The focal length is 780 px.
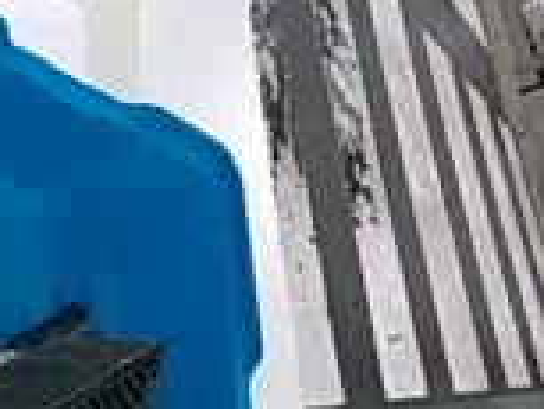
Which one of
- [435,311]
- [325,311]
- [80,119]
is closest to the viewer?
[80,119]

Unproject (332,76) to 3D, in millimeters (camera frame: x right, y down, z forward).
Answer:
(247, -514, 3096)

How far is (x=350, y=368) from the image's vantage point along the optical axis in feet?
8.14

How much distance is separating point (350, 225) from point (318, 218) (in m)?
0.24

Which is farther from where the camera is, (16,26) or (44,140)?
(16,26)

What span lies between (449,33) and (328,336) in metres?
3.77

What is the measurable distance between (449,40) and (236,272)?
17.655ft

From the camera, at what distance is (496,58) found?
6.93m

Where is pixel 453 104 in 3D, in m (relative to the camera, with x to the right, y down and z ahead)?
(1.183, -0.646, 4.916)

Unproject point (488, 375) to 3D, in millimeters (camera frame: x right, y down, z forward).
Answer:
(1078, 853, 3795)

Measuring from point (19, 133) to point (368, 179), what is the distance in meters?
2.79

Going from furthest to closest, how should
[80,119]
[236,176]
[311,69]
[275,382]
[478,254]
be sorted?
1. [478,254]
2. [311,69]
3. [275,382]
4. [236,176]
5. [80,119]

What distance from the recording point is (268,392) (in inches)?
22.07

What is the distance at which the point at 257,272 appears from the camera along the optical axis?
23.48 inches

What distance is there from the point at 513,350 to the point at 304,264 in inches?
96.37

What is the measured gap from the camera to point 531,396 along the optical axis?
4.41 m

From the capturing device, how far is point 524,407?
4224 millimetres

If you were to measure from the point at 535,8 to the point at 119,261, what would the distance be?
27.344 feet

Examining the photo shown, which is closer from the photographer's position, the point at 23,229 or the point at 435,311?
the point at 23,229

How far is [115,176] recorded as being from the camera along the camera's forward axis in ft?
1.40

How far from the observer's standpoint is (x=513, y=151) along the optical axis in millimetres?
6537

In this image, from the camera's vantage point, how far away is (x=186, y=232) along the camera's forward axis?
43.4 cm

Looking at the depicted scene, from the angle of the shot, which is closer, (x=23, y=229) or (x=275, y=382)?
(x=23, y=229)
